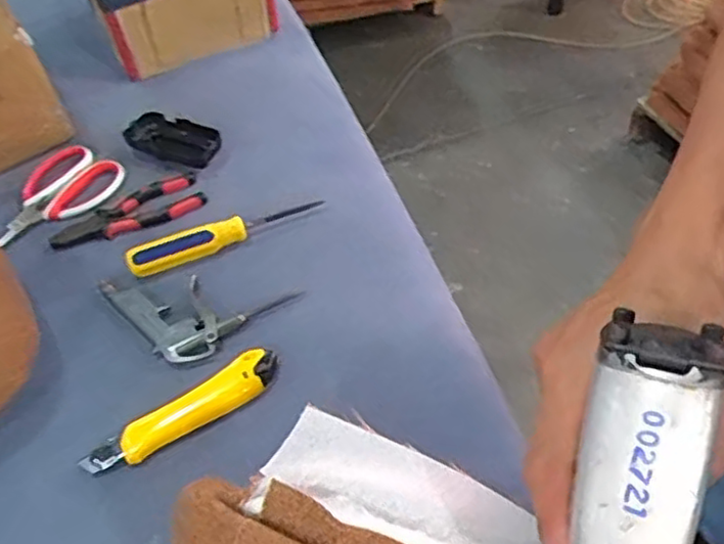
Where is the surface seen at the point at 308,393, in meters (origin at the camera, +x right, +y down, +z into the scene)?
(-0.045, 0.101, 0.582)

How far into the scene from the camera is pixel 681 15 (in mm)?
2068

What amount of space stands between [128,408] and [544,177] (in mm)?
1450

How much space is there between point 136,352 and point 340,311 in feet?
0.595

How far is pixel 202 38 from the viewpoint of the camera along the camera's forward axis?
89.5cm

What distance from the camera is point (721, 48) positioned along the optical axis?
0.349 metres

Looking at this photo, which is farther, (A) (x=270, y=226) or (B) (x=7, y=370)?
(A) (x=270, y=226)

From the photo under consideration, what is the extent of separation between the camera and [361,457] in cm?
34.3

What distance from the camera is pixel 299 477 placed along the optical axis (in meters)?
0.332

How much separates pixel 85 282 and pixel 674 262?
21.50 inches

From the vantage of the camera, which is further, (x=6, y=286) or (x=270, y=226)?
(x=270, y=226)

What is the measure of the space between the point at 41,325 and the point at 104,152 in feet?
0.855

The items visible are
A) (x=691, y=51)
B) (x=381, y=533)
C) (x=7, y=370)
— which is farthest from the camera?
(x=691, y=51)

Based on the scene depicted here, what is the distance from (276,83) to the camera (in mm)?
838

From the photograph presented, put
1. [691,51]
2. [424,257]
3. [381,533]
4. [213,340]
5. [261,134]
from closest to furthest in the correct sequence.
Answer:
[381,533], [213,340], [424,257], [261,134], [691,51]

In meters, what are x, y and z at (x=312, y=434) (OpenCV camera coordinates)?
(-0.025, 0.080, 0.347)

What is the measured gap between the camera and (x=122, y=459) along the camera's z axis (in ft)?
1.789

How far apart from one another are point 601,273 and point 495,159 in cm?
41.7

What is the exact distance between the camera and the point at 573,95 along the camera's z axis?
2003mm

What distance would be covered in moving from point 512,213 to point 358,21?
806mm

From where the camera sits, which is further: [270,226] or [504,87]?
[504,87]

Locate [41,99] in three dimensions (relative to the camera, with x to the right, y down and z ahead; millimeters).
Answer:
(-367, -197, 801)

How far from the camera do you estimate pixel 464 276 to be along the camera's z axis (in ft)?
5.309
